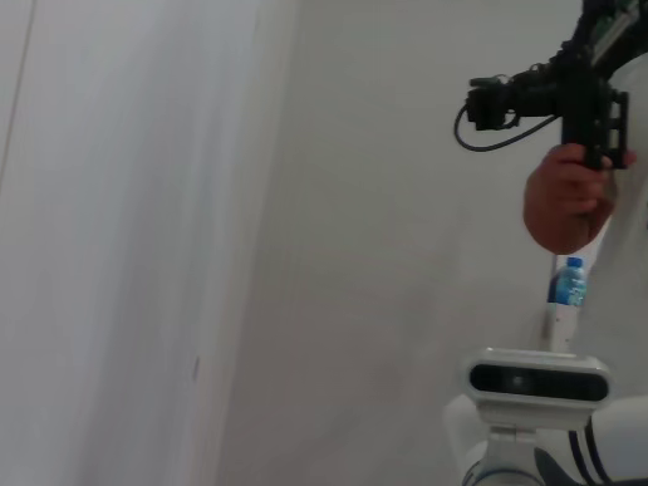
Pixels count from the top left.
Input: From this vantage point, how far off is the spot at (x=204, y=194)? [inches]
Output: Looks like 48.3 inches.
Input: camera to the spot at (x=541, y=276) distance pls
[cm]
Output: About 173.6 centimetres from the camera.
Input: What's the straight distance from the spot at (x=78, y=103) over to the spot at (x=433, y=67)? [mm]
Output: Around 1122 millimetres.
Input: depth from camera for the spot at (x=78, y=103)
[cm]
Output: Approximately 75.8 centimetres.
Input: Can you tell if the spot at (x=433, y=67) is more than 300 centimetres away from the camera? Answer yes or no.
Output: no
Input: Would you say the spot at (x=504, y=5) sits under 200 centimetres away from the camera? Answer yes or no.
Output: yes
